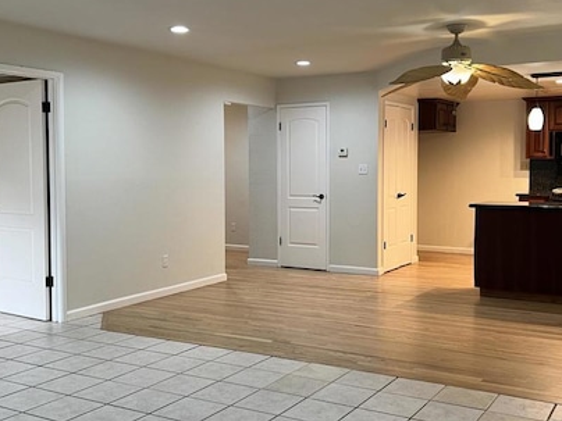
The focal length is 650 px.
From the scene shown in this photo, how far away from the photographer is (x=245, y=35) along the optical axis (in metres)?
5.51

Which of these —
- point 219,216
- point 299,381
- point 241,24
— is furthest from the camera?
point 219,216

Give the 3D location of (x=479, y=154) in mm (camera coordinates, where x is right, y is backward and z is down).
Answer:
(2902, -9443, -814)

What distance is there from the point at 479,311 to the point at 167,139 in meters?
3.44

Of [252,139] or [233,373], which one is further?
[252,139]

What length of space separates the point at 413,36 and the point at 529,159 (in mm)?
4316

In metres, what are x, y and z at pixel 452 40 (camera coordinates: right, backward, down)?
(1.52, -5.71, -1.50)

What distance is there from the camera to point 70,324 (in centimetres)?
553

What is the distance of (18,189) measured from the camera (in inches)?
227

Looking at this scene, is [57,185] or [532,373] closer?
[532,373]

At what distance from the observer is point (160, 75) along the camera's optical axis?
6.50 metres

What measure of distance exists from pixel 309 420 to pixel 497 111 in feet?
23.2

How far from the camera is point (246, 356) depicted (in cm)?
448

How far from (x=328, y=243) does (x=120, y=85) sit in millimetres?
3286

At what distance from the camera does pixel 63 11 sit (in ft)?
15.5

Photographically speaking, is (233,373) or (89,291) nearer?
(233,373)

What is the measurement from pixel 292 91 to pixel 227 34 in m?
2.79

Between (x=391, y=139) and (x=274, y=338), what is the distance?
3.81 meters

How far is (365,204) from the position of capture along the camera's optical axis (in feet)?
25.5

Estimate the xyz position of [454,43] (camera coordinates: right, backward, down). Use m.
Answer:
(1.45, -5.39, -1.39)

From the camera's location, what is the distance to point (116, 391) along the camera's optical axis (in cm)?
383

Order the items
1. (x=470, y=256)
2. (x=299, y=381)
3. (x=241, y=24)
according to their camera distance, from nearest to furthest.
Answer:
(x=299, y=381) < (x=241, y=24) < (x=470, y=256)

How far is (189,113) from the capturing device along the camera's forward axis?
6.89 meters
